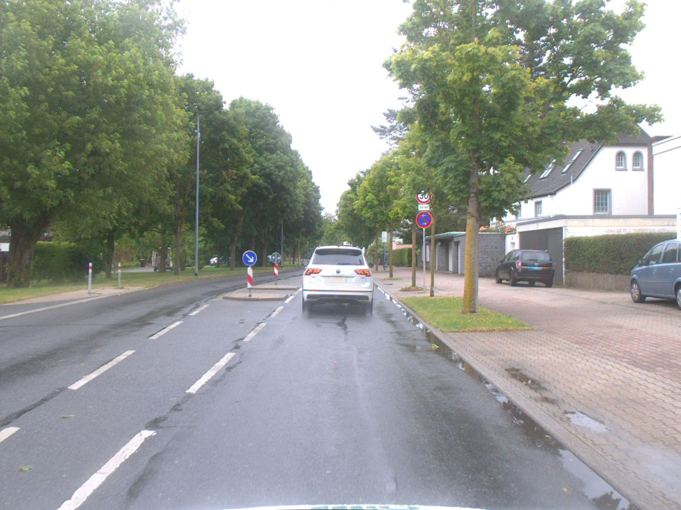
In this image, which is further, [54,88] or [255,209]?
[255,209]

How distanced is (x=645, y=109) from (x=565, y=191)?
3328cm

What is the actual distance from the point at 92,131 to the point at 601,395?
24515 millimetres

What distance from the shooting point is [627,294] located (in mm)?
20595

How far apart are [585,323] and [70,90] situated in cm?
2190

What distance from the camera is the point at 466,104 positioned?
1450 cm

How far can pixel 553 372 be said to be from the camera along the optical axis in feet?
28.2

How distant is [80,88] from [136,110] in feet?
9.16

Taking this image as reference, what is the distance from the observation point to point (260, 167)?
48237mm

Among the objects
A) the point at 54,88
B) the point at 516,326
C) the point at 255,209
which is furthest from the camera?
the point at 255,209

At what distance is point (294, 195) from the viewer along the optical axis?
190 feet

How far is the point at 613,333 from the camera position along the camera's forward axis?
12.0m

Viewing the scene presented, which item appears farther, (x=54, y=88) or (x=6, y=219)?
(x=6, y=219)

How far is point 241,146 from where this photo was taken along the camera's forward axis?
3996 cm

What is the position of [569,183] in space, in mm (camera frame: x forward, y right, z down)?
(47479, 15725, -4658)

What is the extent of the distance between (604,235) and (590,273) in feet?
6.49

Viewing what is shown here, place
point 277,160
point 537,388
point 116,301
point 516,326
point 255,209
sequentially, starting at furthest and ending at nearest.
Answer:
1. point 255,209
2. point 277,160
3. point 116,301
4. point 516,326
5. point 537,388

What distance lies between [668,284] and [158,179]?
27.0 m

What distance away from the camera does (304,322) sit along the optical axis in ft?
47.4

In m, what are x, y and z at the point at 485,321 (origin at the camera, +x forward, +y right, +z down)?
(13.79, 2.90, 1.26)

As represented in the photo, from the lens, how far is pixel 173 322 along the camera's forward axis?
1422cm

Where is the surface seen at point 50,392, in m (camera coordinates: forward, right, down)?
(7.00, -2.97, 1.34)

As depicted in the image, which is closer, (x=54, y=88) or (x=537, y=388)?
(x=537, y=388)
